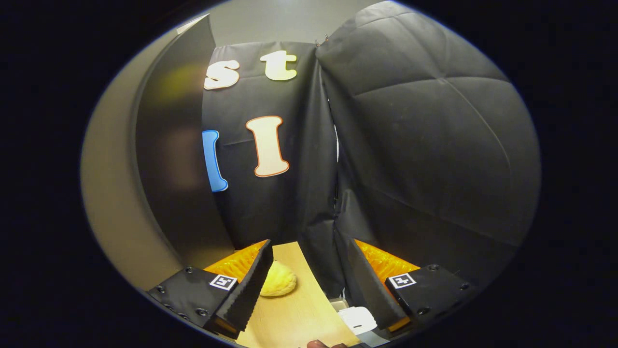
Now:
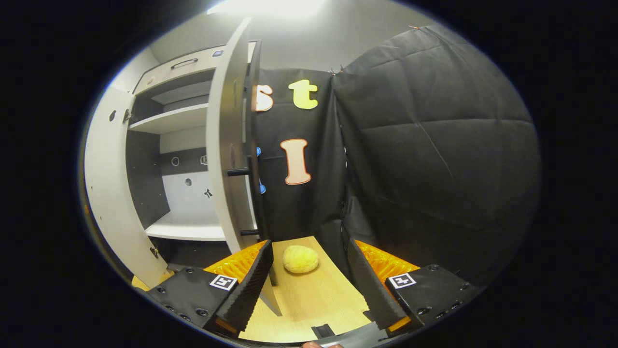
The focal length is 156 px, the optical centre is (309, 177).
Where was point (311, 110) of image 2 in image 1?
[289, 82]
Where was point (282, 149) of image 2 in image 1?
[248, 131]
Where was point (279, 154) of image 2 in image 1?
[245, 138]
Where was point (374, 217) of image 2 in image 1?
[376, 219]
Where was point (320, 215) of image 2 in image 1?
[306, 215]
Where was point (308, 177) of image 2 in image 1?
[285, 165]
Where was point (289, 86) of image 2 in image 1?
[261, 58]
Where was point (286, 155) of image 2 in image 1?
[254, 138]
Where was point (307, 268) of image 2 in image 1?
[279, 292]
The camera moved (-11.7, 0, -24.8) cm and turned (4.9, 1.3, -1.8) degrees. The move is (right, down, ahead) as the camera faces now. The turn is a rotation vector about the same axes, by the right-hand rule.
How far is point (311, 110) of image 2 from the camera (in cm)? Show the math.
Same point in image 1: (289, 82)
Lens distortion: too large to triangulate
Depth by eye ~ 95.1 cm
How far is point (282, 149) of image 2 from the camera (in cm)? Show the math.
Same point in image 1: (248, 131)
Lens distortion: too large to triangulate
Depth by eye ~ 88.7 cm
